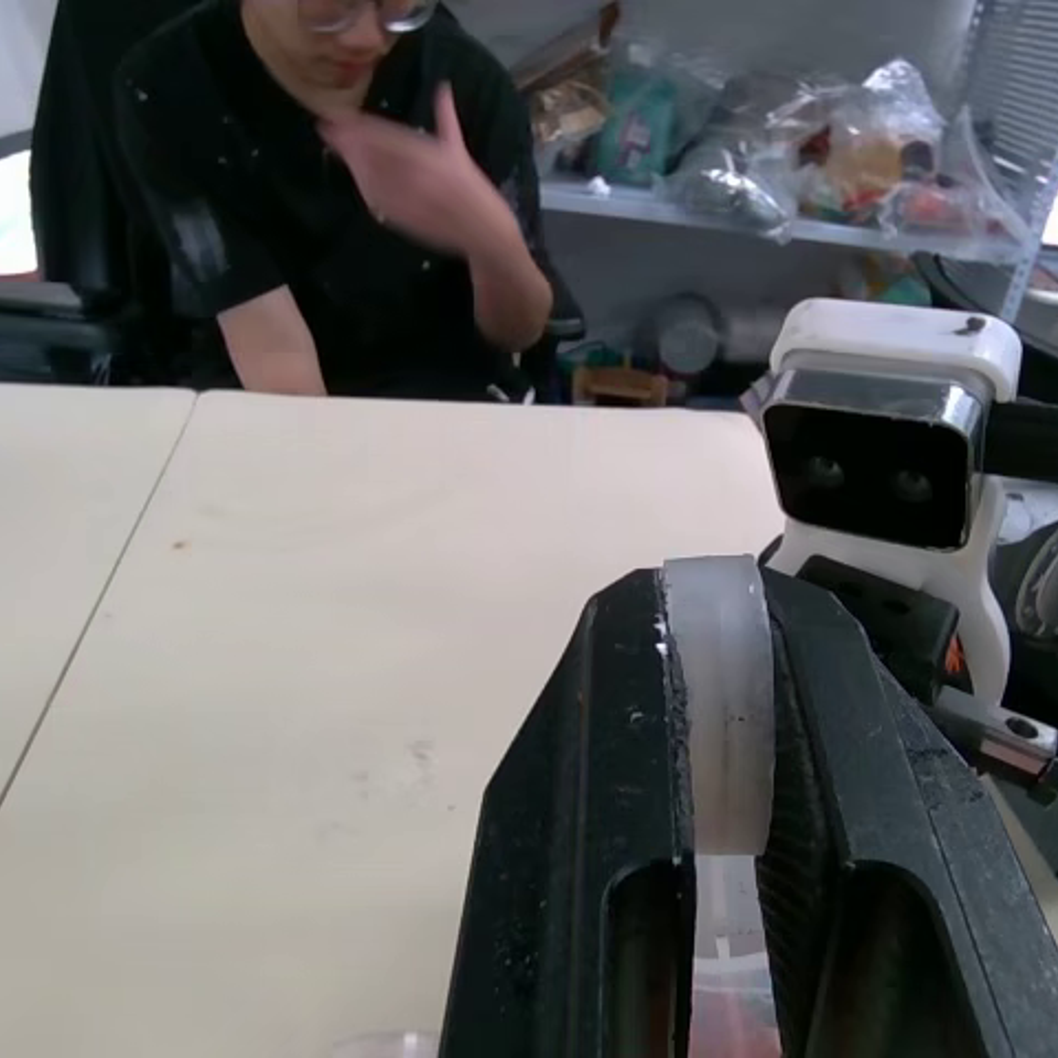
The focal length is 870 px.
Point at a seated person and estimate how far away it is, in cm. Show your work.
Pixel: (331, 199)
Edges: (144, 199), (538, 199)
Apparent span = 538 - 144 = 394 px
Actual span ≈ 37.7 cm
Depth = focal length · actual span / apparent span = 870 · 37.7 / 394 = 83.2 cm
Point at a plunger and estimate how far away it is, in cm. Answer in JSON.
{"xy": [719, 706], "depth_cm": 7.8}
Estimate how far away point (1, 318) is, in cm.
86.7
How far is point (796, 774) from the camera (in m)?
0.070
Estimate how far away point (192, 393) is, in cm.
55.5
